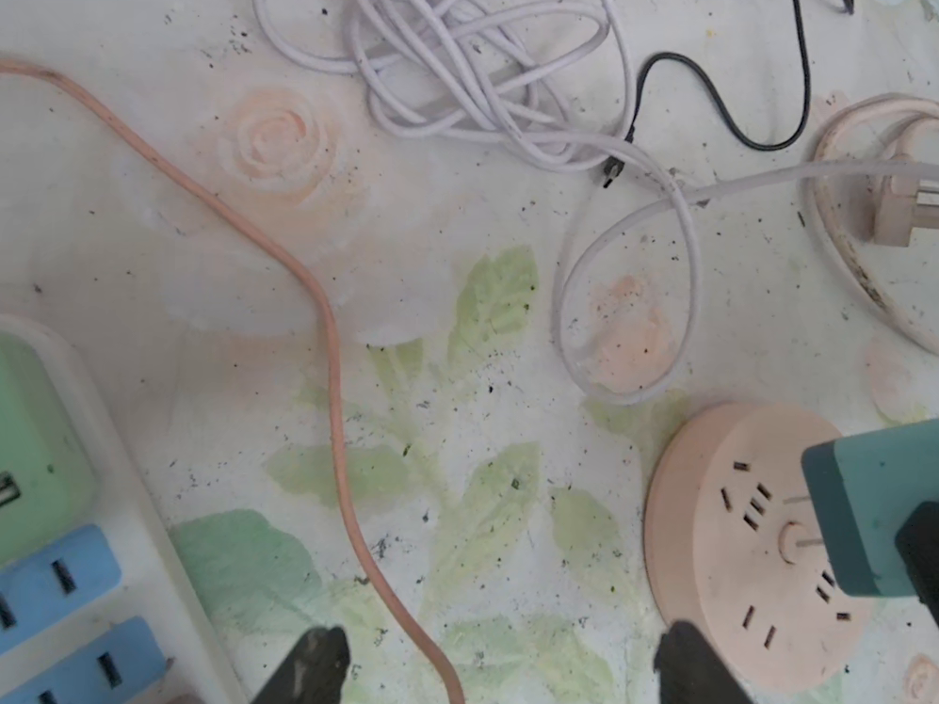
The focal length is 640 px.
- Suppose the frame were flipped horizontally; would the round pink socket @ x=736, y=572 then be leftward of the white power strip @ x=164, y=591?
- Yes
- Would the white power strip @ x=164, y=591 need a longer hook than the round pink socket @ x=736, y=572 to pull it in to the camera?
- No
- To approach the round pink socket @ x=736, y=572 from the side facing the white power strip @ x=164, y=591, do I come in from the right or left, in the camera view?
- Left
